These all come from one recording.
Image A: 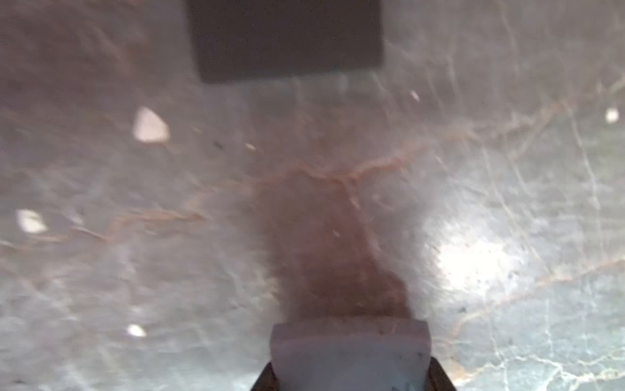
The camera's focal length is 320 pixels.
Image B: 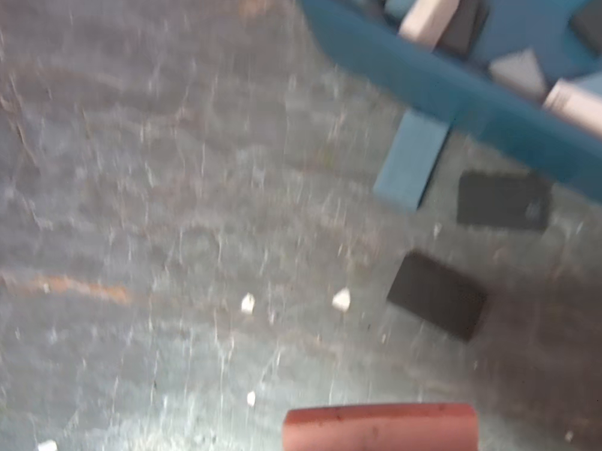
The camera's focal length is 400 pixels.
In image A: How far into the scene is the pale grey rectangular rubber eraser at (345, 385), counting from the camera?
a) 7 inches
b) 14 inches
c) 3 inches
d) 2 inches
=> c
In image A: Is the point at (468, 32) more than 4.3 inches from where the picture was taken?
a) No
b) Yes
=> a
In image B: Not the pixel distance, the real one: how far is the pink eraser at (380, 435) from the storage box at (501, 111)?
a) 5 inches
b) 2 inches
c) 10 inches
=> a
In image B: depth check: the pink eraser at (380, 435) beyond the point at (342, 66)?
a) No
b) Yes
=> a
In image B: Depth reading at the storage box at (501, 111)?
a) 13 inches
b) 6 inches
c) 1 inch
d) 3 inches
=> b
